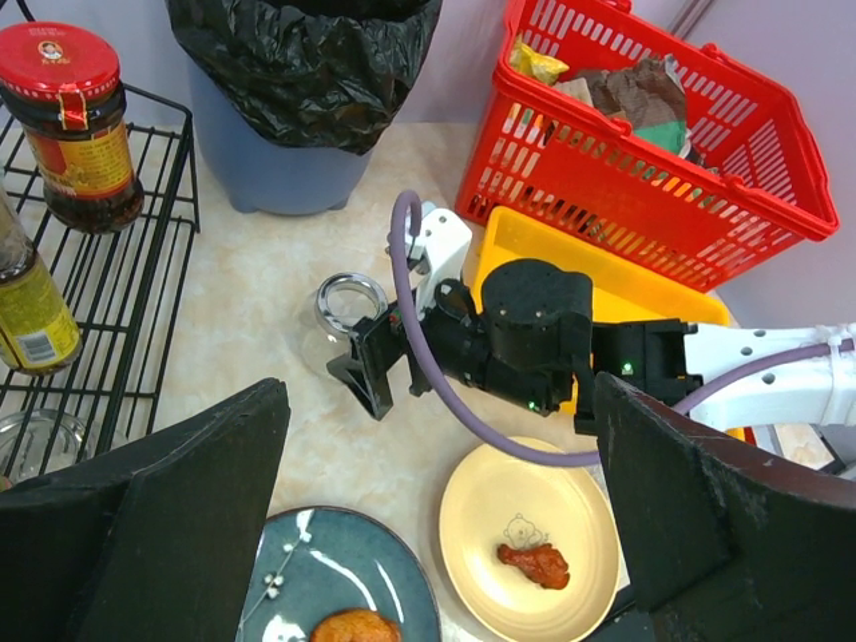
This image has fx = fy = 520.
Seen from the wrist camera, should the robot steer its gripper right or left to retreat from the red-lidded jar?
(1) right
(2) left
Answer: (1)
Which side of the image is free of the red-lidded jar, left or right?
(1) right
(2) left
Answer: (1)
